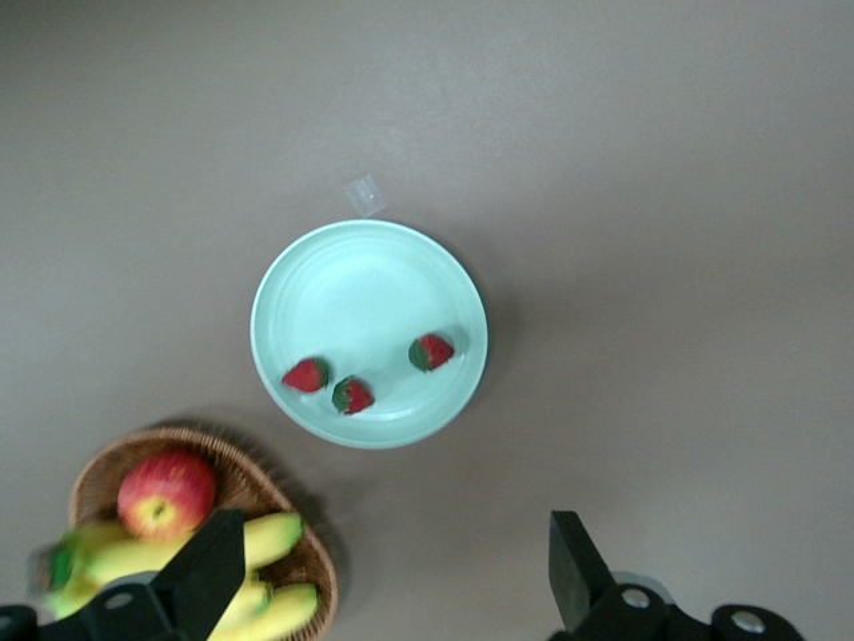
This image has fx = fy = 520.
Q: Please identify which of the brown wicker basket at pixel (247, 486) and the red strawberry at pixel (307, 377) is closest to the gripper fingertips.
A: the red strawberry
Q: to get to the mint-green plate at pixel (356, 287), which way does the gripper go and how far on each axis
A: 5.3 cm left / 7.0 cm up / 27.8 cm forward
Q: Measure the gap from the fingertips to the red apple.
A: 34.6 cm
